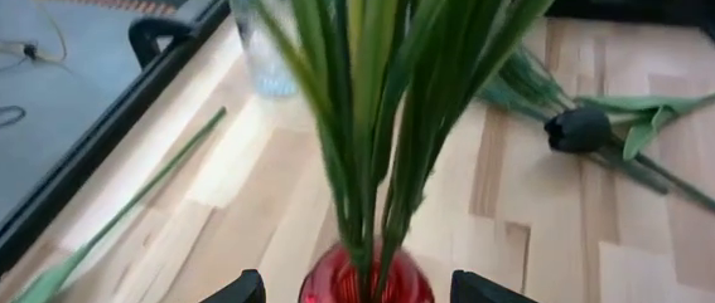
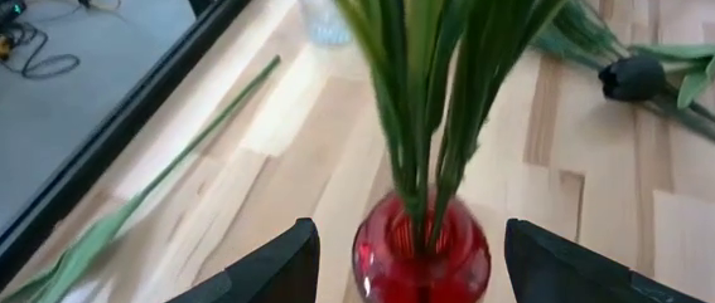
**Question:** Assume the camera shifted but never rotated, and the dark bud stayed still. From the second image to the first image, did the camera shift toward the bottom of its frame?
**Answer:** No.

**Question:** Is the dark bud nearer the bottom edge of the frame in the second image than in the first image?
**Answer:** No.

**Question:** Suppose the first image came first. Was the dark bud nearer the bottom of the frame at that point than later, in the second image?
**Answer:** Yes.

